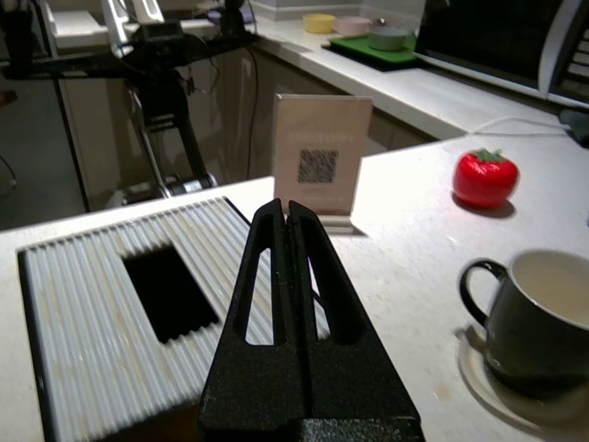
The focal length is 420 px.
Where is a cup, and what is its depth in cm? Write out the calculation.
Pixel: (561, 338)
Edge pixels: (536, 249), (585, 382)
Apparent size = √((585 − 536)² + (382 − 249)²) = 142 px
True size ≈ 10.4 cm
Distance = focal length × true size / apparent size = 420 × 10.4 / 142 = 30.8 cm
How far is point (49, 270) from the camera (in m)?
0.220
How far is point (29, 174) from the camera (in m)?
1.660
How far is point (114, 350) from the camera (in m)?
0.180
